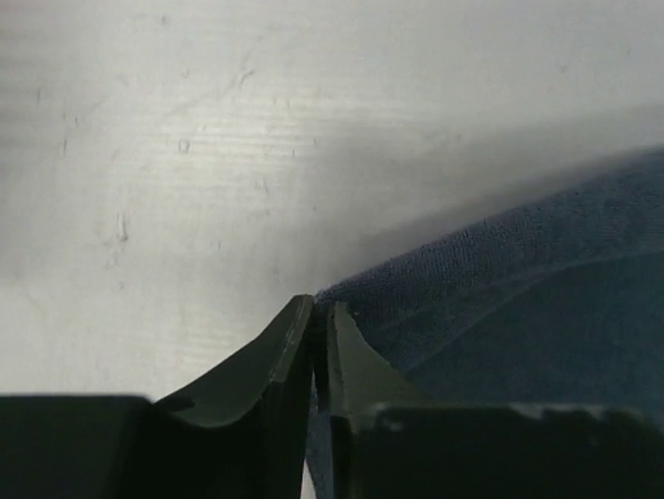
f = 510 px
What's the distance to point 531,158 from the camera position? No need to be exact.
About 210 millimetres

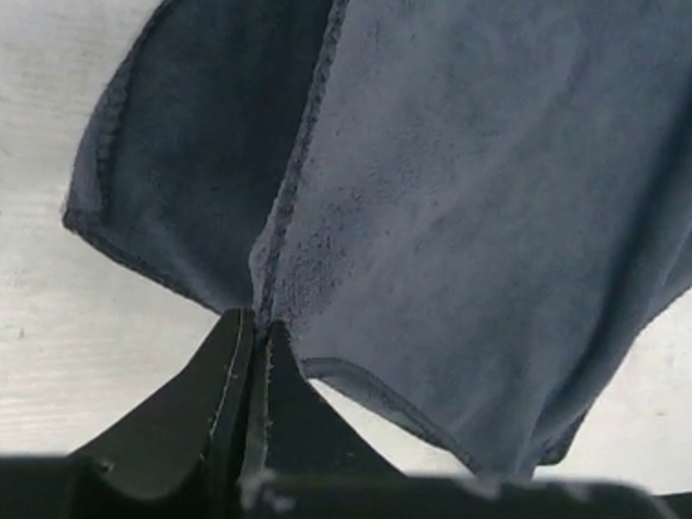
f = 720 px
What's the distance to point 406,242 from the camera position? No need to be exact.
About 270 millimetres

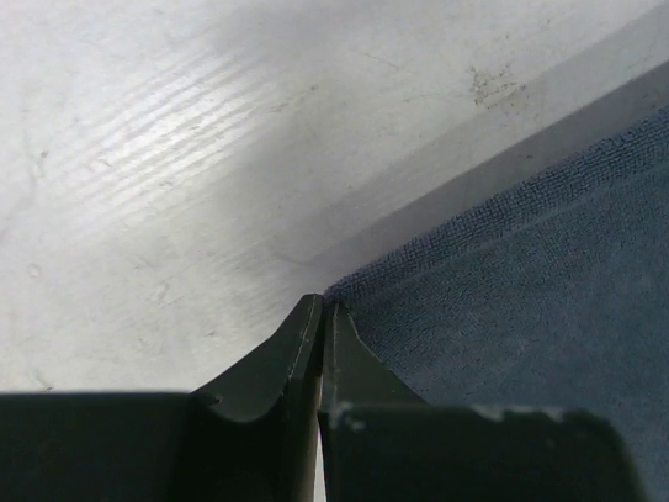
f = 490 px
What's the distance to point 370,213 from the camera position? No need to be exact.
About 172 millimetres

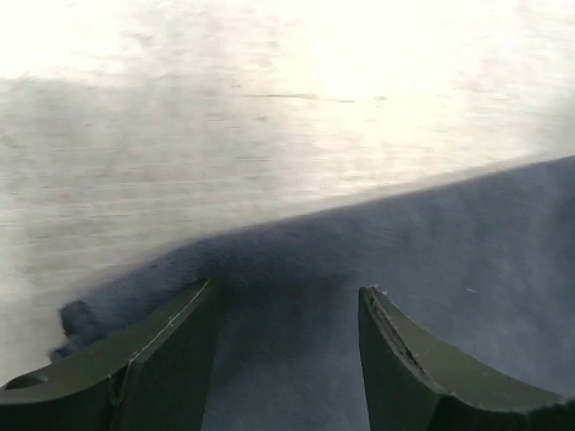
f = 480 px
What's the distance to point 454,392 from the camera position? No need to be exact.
About 68 millimetres

